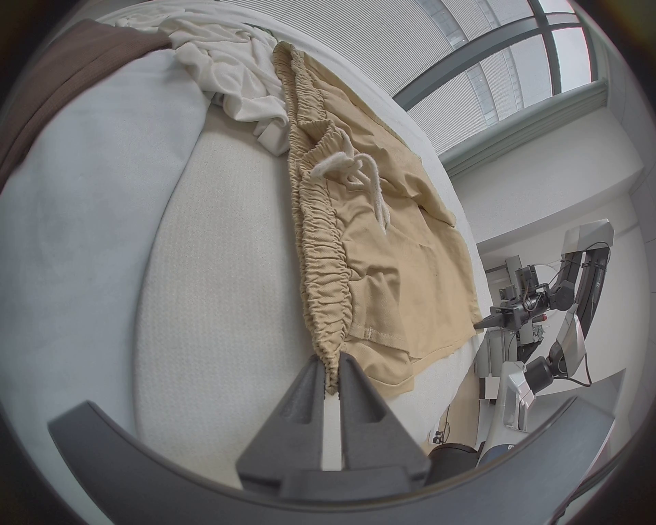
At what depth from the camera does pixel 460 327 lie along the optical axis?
0.245 m

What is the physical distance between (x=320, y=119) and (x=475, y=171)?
7.080 feet

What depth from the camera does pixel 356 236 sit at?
4.75 inches

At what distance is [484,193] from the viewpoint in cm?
133.6

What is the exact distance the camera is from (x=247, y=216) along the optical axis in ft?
0.339

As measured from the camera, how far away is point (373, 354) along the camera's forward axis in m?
0.101

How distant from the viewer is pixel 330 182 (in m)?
0.127

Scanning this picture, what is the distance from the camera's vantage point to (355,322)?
0.323ft

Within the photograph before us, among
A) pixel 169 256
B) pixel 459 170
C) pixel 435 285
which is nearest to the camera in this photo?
pixel 169 256

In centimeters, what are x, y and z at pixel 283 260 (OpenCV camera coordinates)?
(-2.7, -0.2, 11.0)

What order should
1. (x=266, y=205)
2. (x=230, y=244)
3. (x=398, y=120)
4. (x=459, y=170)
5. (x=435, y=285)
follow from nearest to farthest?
(x=230, y=244) < (x=266, y=205) < (x=435, y=285) < (x=398, y=120) < (x=459, y=170)

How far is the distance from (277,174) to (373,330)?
5.25 inches

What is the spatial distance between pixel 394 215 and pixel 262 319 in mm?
179

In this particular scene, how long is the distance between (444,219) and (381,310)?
0.868ft

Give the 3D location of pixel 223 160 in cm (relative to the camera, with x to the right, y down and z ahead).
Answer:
(-7.2, -7.1, 10.2)

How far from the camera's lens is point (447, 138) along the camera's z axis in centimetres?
120.1

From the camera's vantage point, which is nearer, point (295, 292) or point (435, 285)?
point (295, 292)

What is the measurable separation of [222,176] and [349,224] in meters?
0.093

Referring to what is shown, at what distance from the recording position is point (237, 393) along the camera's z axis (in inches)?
2.74

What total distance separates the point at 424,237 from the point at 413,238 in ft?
0.127

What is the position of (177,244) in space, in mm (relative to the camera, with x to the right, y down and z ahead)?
(-77, -9, 74)

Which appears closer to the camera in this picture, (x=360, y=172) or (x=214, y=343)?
(x=214, y=343)

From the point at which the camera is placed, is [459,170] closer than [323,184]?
No
